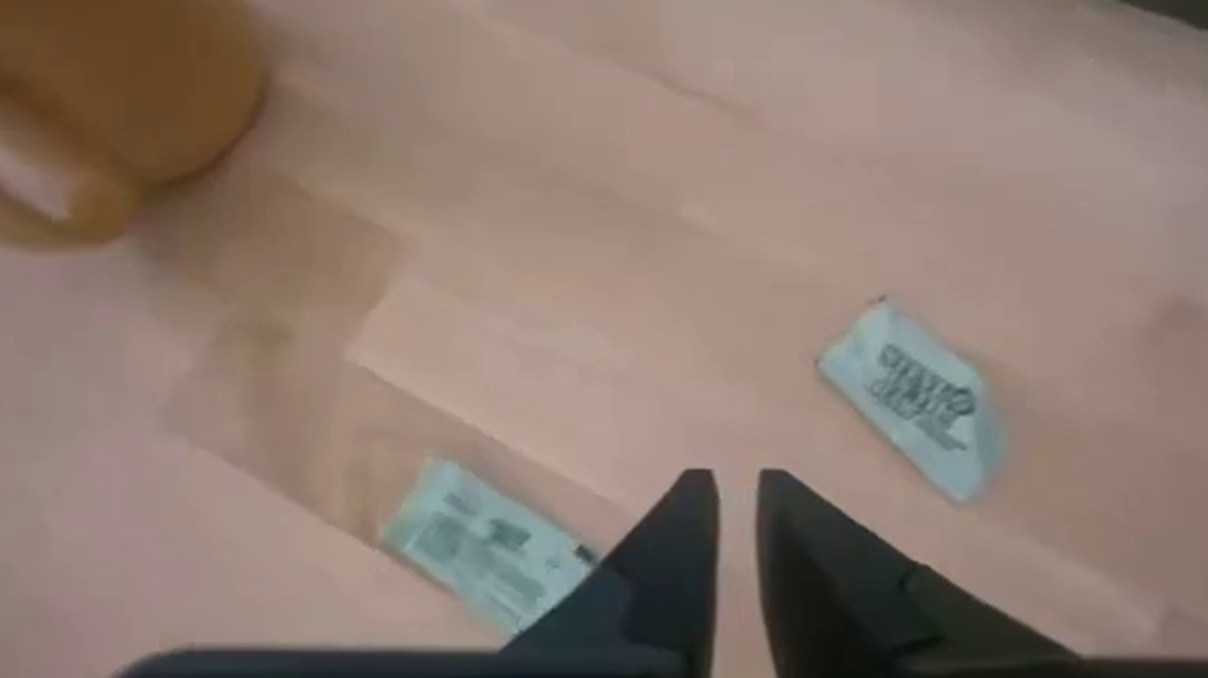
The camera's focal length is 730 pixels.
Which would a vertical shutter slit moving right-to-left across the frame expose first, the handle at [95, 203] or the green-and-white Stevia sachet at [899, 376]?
The green-and-white Stevia sachet.
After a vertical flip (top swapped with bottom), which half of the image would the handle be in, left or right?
Left.
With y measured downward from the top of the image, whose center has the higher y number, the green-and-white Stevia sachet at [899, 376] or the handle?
The green-and-white Stevia sachet.
